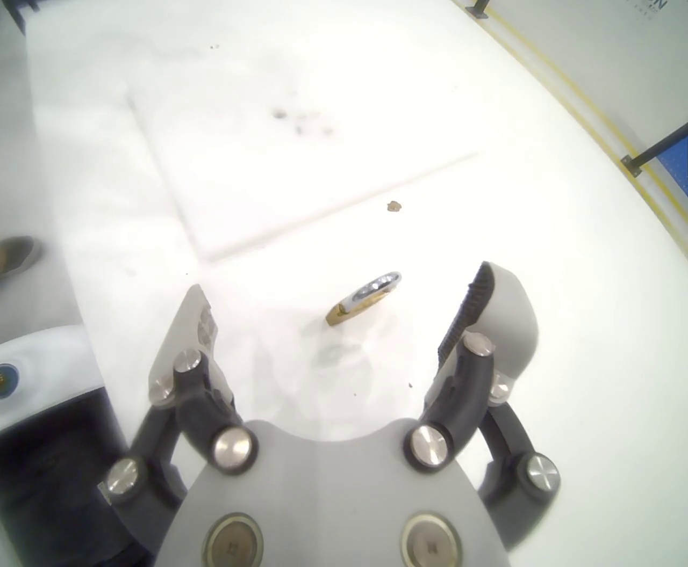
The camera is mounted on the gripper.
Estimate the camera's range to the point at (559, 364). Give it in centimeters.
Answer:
Approximately 20.7 cm
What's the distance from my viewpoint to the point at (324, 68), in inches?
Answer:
Approximately 10.8 in
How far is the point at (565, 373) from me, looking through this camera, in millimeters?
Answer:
Approximately 205 mm
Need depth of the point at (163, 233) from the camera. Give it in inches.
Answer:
Approximately 7.3 in
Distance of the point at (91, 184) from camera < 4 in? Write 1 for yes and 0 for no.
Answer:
0
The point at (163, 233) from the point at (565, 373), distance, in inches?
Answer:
Approximately 13.3 in
